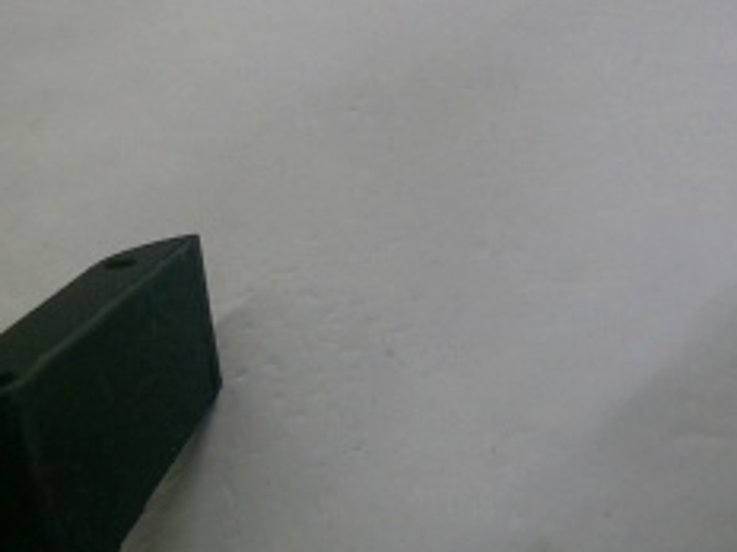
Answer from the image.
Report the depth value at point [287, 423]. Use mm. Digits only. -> 99
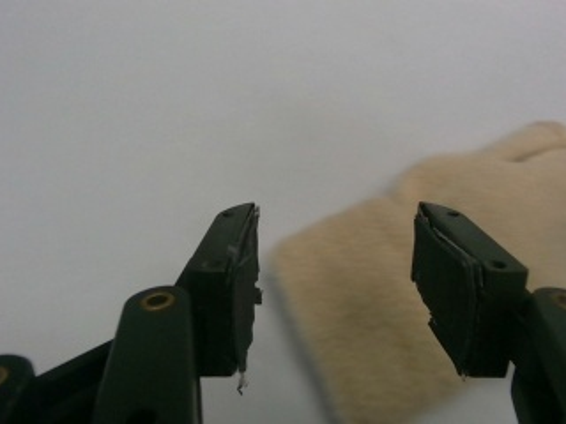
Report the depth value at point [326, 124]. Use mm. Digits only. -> 194
